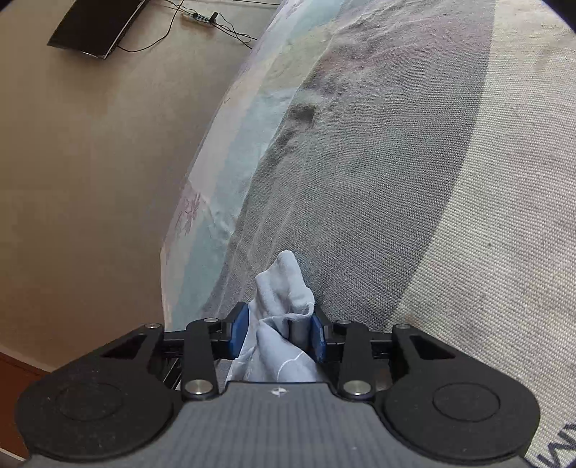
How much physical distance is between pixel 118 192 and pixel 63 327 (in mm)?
1033

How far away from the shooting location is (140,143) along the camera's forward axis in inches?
48.69

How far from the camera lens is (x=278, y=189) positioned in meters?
0.25

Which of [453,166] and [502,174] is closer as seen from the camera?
[502,174]

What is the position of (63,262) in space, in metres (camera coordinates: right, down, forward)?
(-1.304, 0.093, 1.239)

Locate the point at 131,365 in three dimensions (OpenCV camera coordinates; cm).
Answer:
(-4.1, 3.3, 6.1)

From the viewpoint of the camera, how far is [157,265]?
1517 millimetres

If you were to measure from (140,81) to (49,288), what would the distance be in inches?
53.97

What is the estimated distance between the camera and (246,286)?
0.25 metres

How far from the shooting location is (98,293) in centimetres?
140.3

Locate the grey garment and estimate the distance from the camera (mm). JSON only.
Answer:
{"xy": [284, 288], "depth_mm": 154}

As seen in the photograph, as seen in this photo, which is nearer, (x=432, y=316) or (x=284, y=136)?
(x=432, y=316)

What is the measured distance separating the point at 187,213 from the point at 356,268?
1.875ft

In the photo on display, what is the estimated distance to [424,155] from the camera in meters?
0.12

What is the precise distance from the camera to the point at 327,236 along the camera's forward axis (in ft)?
0.56

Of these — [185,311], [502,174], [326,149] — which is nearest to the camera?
[502,174]

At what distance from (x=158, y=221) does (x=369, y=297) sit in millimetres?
1506

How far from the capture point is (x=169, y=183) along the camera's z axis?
1.38m
